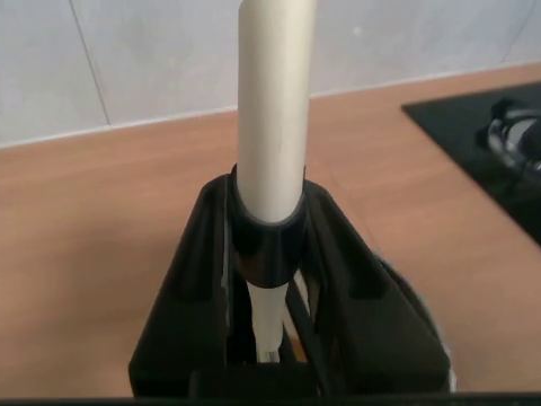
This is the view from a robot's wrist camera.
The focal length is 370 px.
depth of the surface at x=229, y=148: 22 inches
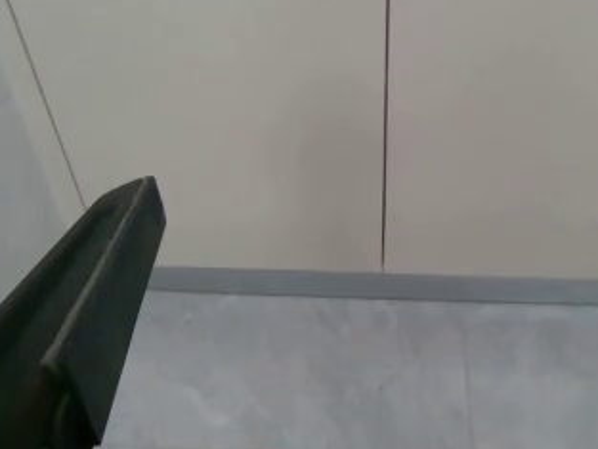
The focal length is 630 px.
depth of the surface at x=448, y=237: 33 inches
